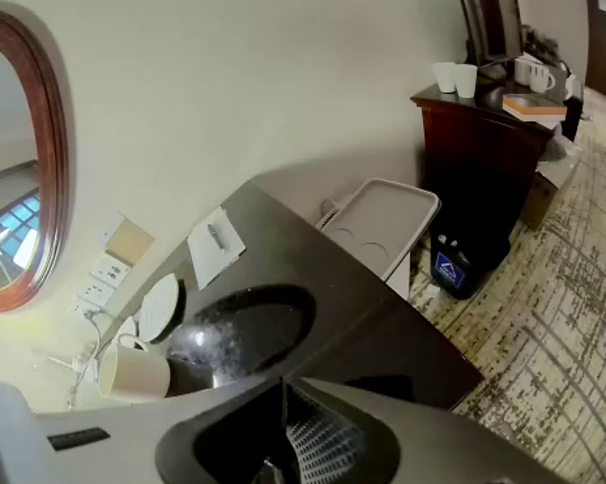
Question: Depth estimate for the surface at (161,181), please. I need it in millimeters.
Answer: 388 millimeters.

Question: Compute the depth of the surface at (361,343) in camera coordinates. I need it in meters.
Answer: 0.163 meters.

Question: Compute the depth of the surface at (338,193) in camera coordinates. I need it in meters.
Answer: 0.683 meters.

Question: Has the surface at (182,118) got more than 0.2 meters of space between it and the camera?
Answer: Yes.

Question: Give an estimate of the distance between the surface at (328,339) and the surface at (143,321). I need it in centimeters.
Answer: 40.7 centimeters.

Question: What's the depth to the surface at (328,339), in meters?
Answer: 0.178 meters.

